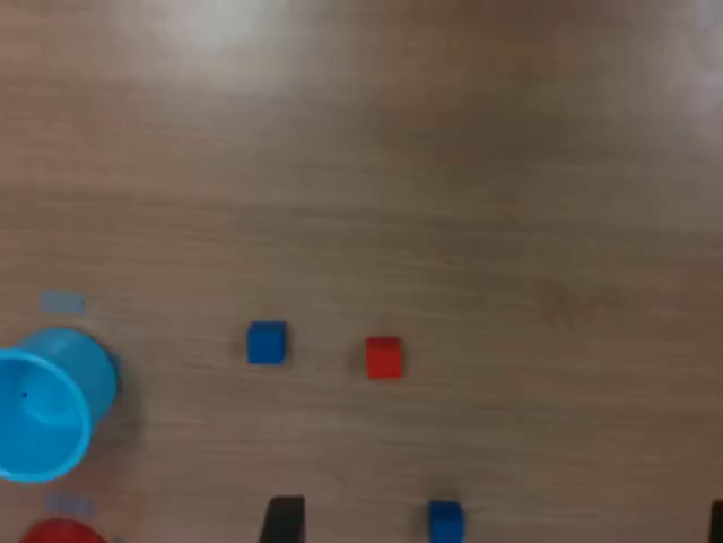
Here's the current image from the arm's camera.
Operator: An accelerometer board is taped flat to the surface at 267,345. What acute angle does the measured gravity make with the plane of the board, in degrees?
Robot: 81
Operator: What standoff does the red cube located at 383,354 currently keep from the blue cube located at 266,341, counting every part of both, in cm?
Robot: 6.1
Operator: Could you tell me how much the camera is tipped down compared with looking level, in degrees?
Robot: 76
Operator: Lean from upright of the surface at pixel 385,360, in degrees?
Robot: 87
